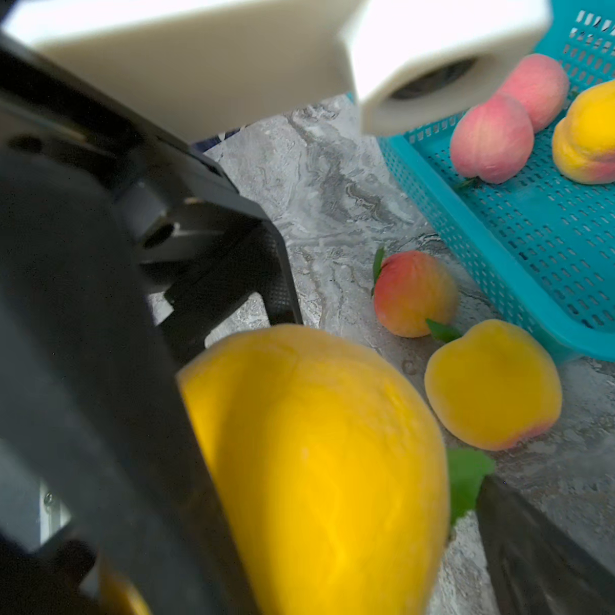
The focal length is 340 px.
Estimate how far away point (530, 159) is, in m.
0.383
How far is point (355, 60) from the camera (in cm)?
6.2
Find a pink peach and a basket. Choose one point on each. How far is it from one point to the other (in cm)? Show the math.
Pink peach: at (416, 293), depth ≈ 26.3 cm
Basket: at (553, 242), depth ≈ 32.0 cm
Offset in the image plane ≈ 15.2 cm
Depth offset = 32.0 − 26.3 = 5.7 cm
Distance = √(offset in the image plane² + depth offset²) = √(15.2² + 5.7²) = 16.2 cm
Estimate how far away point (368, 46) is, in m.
0.060
